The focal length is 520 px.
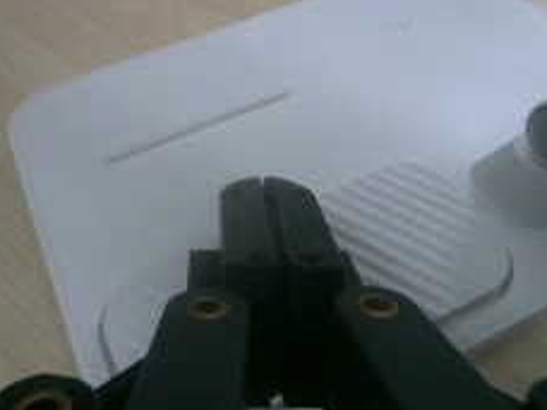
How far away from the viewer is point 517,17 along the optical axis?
18.6 cm

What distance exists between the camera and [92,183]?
12.9cm

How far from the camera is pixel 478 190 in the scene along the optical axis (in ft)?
0.41

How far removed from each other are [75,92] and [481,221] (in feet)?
0.41

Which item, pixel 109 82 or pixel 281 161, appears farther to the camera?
pixel 109 82

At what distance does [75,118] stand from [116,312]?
3.39 inches

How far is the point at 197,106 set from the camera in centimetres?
15.3

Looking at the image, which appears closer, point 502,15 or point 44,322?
point 44,322

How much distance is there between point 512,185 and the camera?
0.395 ft

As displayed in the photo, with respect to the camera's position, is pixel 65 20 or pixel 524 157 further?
pixel 65 20

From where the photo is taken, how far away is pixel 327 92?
15.7 cm

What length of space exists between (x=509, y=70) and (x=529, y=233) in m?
0.06

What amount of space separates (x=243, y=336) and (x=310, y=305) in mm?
16

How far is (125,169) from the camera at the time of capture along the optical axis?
5.18 inches

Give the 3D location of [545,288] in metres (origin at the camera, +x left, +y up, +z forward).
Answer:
(-0.062, -0.019, 0.127)

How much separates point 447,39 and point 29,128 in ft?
0.45

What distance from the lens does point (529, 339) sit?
13.1cm

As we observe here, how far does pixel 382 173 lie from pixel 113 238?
0.06 meters

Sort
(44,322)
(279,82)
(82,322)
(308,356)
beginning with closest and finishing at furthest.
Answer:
(308,356), (82,322), (44,322), (279,82)

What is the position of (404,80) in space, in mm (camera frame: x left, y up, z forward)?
(-39, 38, 161)

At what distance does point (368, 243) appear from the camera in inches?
4.20

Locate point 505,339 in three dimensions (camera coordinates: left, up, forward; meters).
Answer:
(-0.046, -0.027, 0.112)

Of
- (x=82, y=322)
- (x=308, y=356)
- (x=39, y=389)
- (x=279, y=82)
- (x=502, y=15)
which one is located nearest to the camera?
(x=39, y=389)
